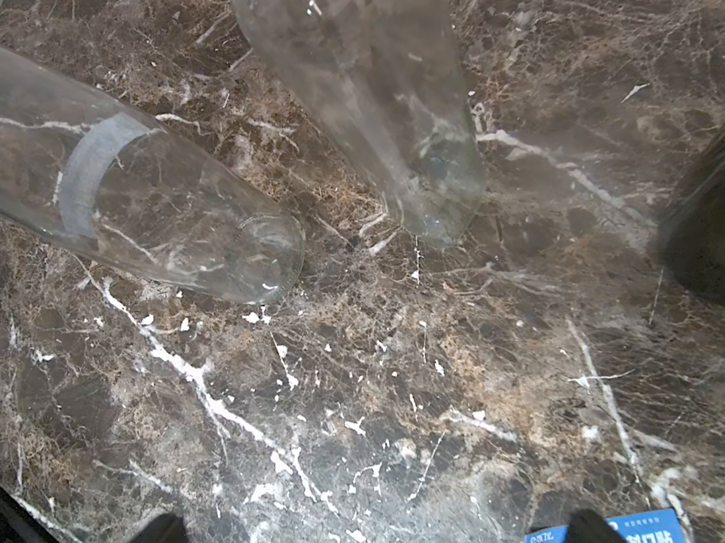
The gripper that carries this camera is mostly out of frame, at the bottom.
How big is the sideways gap from the hand to the blue label at pixel (x=652, y=534), and which way? (in m) Round it. Reply in plain English. -> Close to 0.14 m to the right.
Robot self-check: advance 0.12 m in gripper direction; still short of the blue label at pixel (x=652, y=534)? -> No
